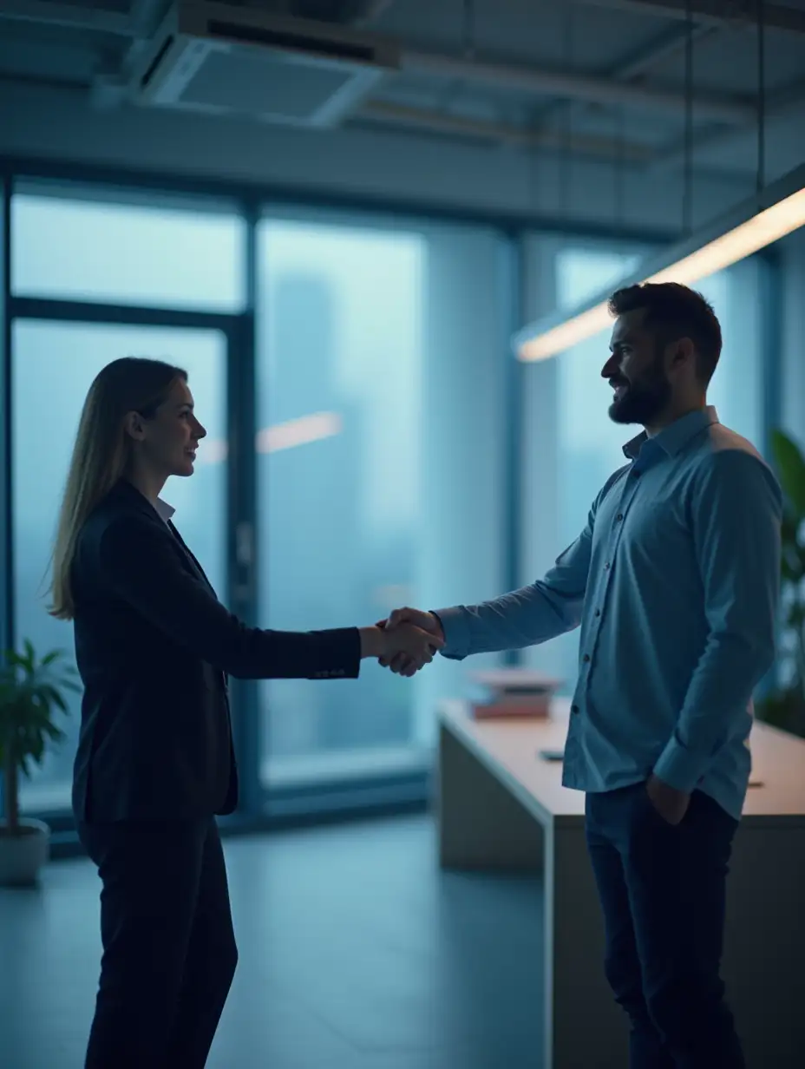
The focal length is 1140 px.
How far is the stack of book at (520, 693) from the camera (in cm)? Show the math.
Edges: (475, 686), (558, 684)
True size ≈ 27.9 cm
Size in the image = √((558 - 475)² + (686 - 684)²) = 83 px
Depth = focal length × true size / size in the image = 1140 × 27.9 / 83 = 383.2 cm
